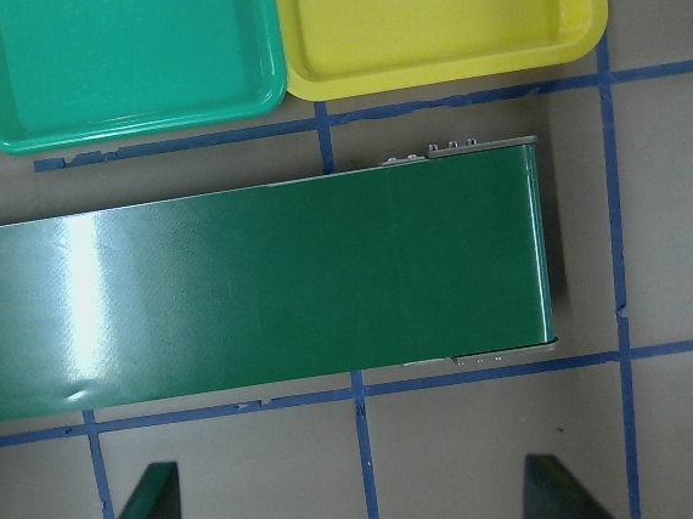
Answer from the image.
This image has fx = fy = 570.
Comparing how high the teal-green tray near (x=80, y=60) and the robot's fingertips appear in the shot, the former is higher.
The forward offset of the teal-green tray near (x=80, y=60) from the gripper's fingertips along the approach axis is 13.0 in.
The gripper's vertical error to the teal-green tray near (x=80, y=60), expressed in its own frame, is 7.7 in up.
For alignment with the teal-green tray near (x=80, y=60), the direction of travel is left.
